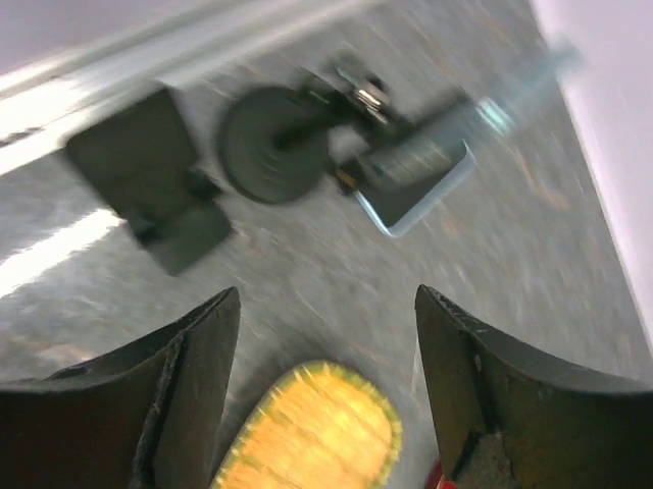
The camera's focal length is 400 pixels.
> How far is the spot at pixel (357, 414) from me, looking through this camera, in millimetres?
Estimated at 415 mm.
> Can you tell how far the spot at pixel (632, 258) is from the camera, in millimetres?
About 631 mm.
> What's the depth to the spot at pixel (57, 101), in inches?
About 12.7 in.
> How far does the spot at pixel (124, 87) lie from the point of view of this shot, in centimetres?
It's roughly 33.4 cm from the lens.
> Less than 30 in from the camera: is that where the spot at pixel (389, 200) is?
yep
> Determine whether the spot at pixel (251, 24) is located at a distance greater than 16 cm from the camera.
yep
